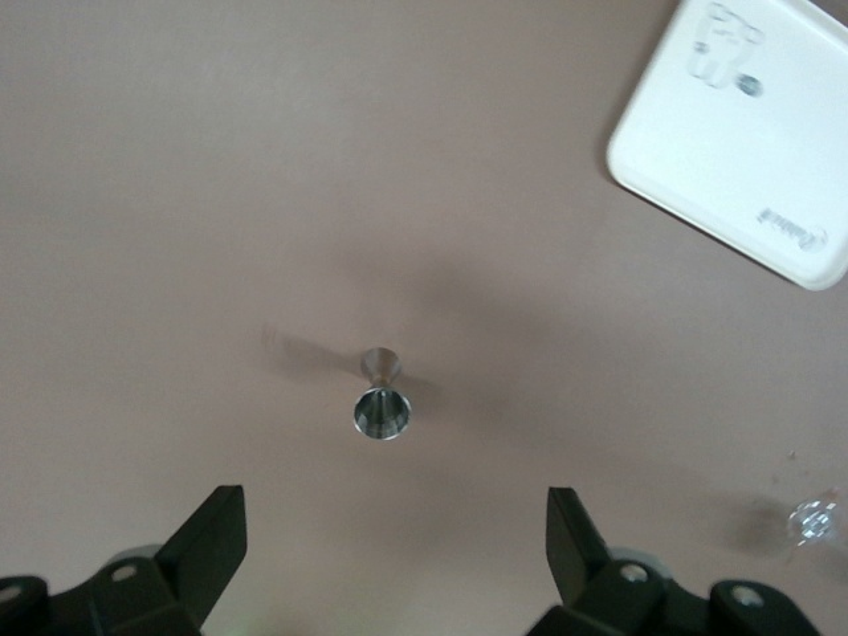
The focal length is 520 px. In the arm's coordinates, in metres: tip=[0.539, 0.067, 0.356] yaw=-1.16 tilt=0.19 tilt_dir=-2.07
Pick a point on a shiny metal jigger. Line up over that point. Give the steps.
Shiny metal jigger: at (380, 411)
Spot straight below the gripper: (374, 301)
Gap right in the image ≈ 0.001 m
Gap up in the image ≈ -0.079 m
Image right, in the arm's axes = (cos(yaw), sin(yaw)) = (cos(-1.16), sin(-1.16)) = (0.399, -0.917)
Image up, in the arm's axes = (-sin(yaw), cos(yaw)) = (0.917, 0.399)
Move = gap right · image right + gap up · image up = 0.001 · (0.399, -0.917) + (-0.079) · (0.917, 0.399) = (-0.072, -0.032) m
Target = tip + move = (0.539, 0.067) + (-0.072, -0.032) = (0.467, 0.035) m
Distance to move = √((-0.072)² + (-0.032)²) = 0.079 m
Lined up to begin with (within 0.02 m)? 0.079 ≥ 0.02, so no
